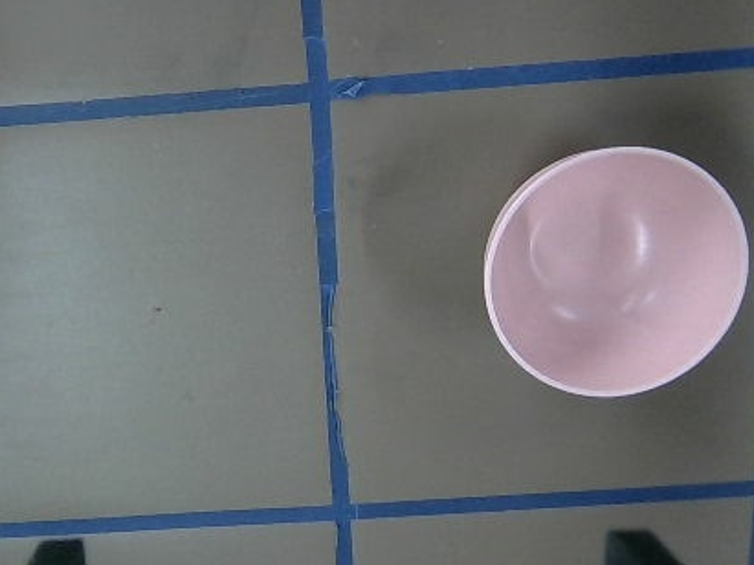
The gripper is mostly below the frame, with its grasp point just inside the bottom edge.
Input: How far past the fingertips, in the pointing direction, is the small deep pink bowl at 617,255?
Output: About 28.6 cm along the axis.
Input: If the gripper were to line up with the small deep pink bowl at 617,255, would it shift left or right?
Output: My answer: right.
